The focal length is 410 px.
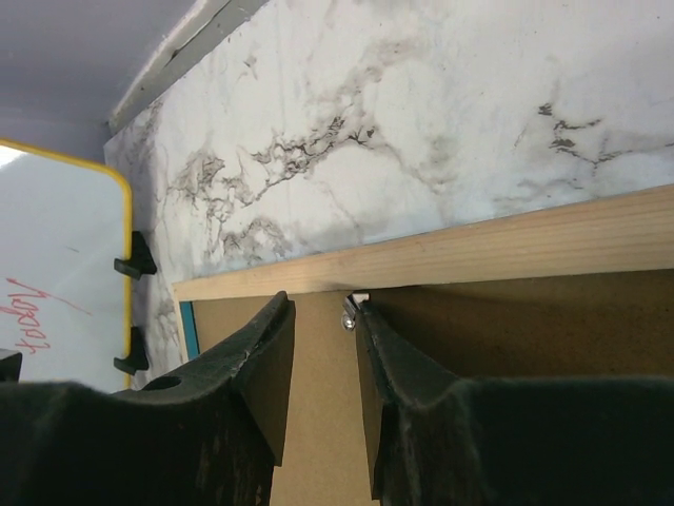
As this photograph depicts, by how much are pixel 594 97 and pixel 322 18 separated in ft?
0.386

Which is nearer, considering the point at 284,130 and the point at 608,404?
the point at 608,404

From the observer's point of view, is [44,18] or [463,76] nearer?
[463,76]

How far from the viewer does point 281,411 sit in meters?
0.130

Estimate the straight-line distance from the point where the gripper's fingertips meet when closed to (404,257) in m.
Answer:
0.036

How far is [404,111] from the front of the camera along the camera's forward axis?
0.140 metres

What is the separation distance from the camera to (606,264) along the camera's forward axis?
0.292ft

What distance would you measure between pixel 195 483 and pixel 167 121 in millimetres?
347

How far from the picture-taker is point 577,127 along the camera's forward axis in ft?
0.322

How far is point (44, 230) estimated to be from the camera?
0.410 meters

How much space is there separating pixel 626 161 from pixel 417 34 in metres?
0.076

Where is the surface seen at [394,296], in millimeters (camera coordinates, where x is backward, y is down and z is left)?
(-143, 14, -19)

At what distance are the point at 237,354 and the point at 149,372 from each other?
0.506 m

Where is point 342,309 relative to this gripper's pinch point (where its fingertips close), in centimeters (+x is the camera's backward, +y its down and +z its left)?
(-1.8, 0.2, -0.7)

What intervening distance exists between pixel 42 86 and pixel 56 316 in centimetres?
25.5

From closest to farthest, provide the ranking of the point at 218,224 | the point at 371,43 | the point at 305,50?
the point at 371,43
the point at 305,50
the point at 218,224

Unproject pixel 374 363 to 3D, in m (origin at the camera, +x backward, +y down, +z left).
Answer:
(-0.096, 0.025, -0.008)

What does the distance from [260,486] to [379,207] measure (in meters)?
0.099

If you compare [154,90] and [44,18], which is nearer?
[44,18]

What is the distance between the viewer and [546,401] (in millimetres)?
32

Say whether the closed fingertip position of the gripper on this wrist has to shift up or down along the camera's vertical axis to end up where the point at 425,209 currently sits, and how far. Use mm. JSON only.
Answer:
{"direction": "up", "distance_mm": 35}

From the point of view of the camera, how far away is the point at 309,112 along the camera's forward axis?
18.4cm

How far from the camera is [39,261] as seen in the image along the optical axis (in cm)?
43.2

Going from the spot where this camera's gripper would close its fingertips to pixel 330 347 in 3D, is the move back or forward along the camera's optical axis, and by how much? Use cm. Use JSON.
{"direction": "forward", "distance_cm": 2.8}

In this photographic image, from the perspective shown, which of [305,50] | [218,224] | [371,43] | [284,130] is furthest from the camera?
[218,224]

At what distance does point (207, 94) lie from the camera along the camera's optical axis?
0.274m

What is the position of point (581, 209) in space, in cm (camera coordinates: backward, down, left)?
(-9.1, -1.0, -5.4)
